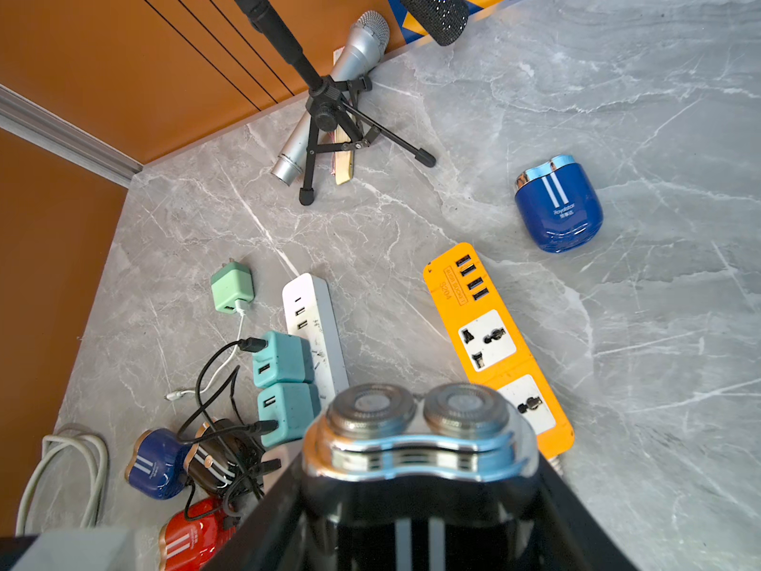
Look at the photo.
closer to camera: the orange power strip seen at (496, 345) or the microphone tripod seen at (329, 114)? The orange power strip.
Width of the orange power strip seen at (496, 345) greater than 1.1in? Yes.
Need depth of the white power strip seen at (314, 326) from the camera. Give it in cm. Roughly 31.0cm.
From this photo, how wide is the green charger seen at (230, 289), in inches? Roughly 1.9in.
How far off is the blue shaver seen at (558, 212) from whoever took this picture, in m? Roughly 0.246m.
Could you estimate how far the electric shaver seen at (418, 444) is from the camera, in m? Roughly 0.064m.
